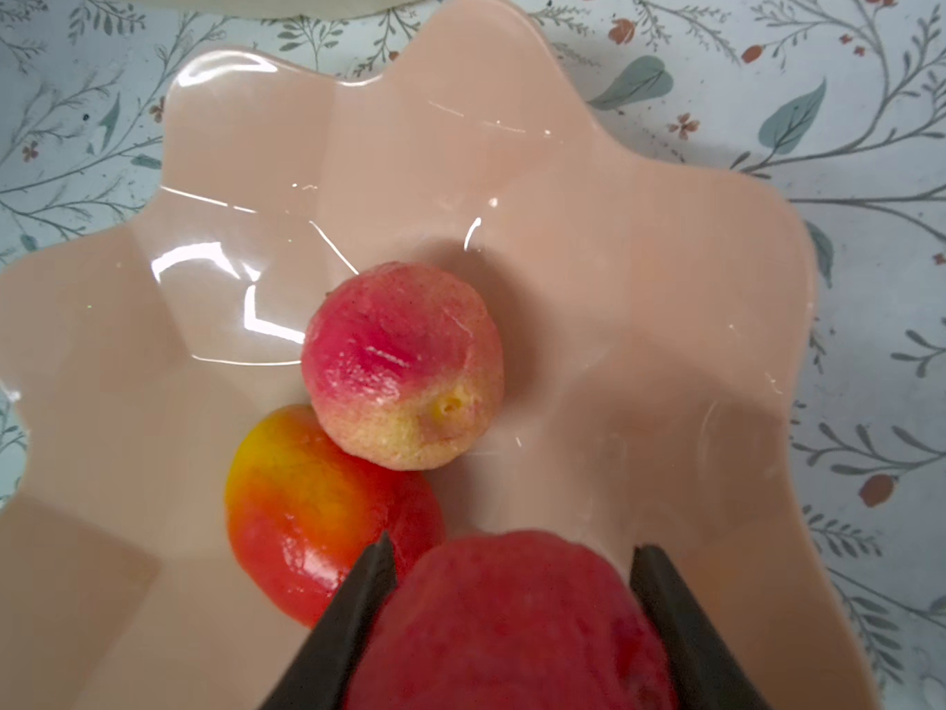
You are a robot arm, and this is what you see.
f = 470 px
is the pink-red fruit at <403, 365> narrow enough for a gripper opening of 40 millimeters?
No
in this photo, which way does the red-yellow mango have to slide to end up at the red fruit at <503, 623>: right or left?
Right
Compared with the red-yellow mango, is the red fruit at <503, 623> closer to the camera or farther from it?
Closer
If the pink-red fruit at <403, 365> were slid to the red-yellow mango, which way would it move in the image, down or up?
Down
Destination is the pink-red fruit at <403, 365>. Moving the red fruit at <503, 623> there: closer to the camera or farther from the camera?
Farther
